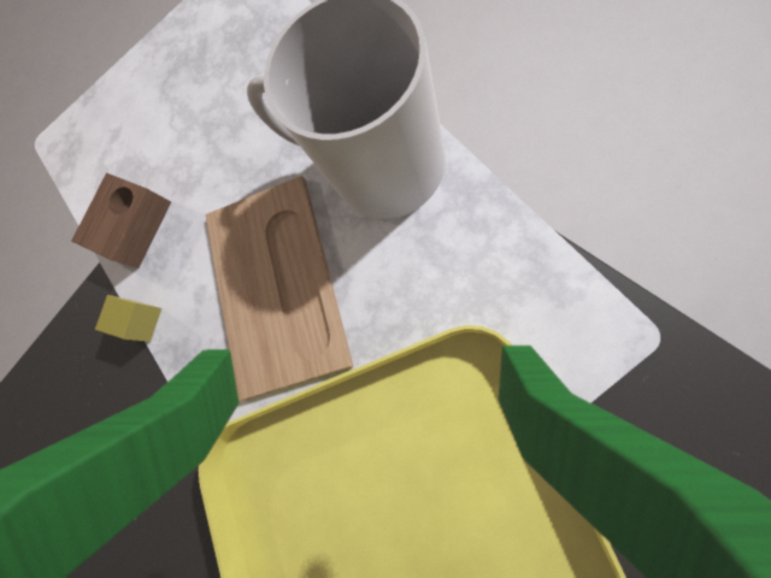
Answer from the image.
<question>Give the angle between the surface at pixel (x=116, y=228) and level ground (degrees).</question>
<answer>0 deg</answer>
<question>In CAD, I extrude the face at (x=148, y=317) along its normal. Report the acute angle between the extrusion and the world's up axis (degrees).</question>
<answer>90 deg</answer>
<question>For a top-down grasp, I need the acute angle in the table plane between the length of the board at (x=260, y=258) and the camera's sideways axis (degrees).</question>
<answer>74 deg</answer>
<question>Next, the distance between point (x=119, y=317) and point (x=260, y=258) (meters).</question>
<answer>0.120 metres</answer>
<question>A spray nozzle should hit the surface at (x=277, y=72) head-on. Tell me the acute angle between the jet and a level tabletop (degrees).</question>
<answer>0 deg</answer>
